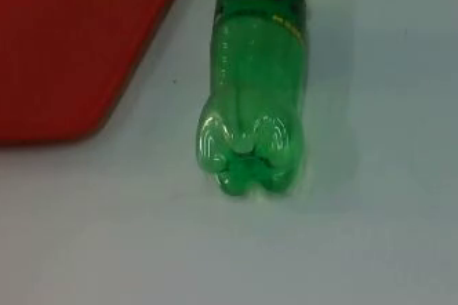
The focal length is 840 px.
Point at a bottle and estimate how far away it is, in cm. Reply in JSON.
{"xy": [250, 135], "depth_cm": 46.0}
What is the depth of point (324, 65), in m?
0.565
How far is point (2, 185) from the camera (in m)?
0.517
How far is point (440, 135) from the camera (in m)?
0.517
